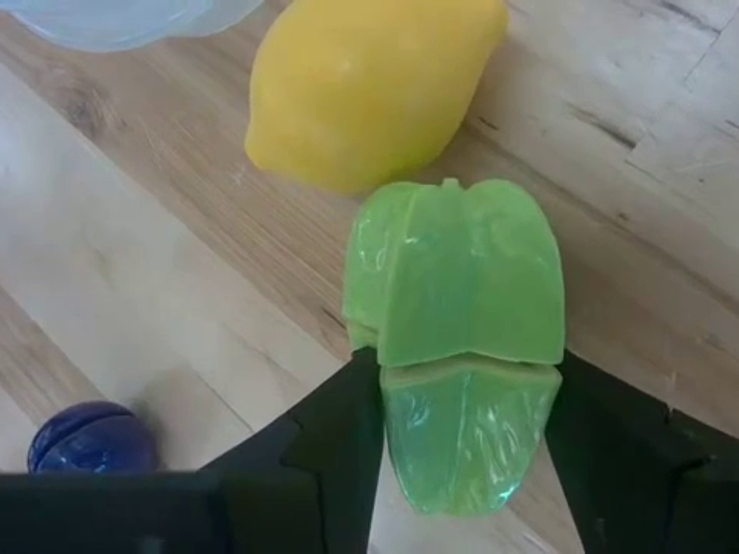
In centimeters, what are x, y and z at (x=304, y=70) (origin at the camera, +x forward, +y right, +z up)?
(10.0, -1.3, 4.1)

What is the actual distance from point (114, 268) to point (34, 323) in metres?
0.062

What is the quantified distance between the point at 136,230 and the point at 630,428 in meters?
0.175

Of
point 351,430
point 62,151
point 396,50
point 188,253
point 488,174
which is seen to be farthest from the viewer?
point 62,151

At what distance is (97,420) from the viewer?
0.592 ft

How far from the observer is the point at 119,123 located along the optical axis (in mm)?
183

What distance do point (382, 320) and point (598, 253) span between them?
57mm

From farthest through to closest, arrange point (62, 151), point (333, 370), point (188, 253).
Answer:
point (62, 151), point (188, 253), point (333, 370)

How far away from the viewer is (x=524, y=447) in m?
0.091

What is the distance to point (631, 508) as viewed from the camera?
0.065m

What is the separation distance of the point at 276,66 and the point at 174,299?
10.7cm

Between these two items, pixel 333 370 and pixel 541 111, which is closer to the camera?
pixel 541 111

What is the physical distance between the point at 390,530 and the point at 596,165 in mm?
122

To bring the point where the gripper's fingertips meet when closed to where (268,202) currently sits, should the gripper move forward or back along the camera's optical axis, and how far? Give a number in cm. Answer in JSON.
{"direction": "forward", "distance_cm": 4.9}

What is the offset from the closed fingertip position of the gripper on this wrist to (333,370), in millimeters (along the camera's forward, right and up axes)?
(47, -32, -10)

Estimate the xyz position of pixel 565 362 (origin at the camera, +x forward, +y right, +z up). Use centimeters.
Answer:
(9.2, 3.8, -1.6)

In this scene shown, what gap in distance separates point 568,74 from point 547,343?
65 mm

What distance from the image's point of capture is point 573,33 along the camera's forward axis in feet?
0.357

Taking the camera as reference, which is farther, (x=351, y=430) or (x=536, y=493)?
(x=536, y=493)

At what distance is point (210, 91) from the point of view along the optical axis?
161 millimetres

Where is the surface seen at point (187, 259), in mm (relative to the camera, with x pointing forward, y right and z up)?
(177, -62, 6)

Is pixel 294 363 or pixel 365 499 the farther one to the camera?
pixel 294 363

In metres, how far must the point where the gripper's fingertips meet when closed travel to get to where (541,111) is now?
0.062

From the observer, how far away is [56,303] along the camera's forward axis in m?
0.217

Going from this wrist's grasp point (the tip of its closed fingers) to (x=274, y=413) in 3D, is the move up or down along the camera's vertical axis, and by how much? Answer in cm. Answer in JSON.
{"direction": "down", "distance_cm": 2.6}

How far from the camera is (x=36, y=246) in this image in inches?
8.55

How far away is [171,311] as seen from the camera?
18.5 centimetres
